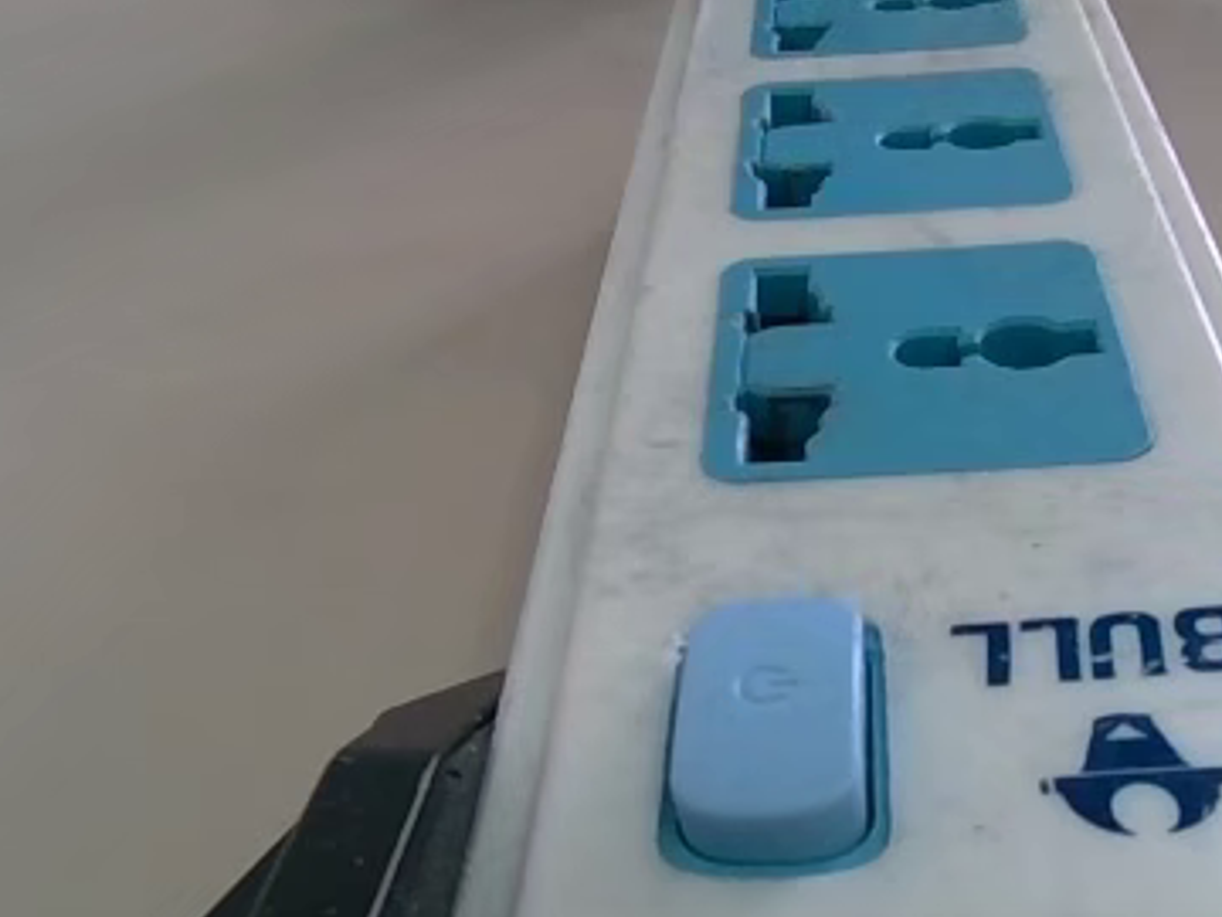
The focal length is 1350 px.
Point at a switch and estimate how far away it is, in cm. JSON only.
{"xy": [772, 765], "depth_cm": 7.1}
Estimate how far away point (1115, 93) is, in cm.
14.1
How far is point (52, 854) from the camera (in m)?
0.115
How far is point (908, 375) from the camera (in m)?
0.102
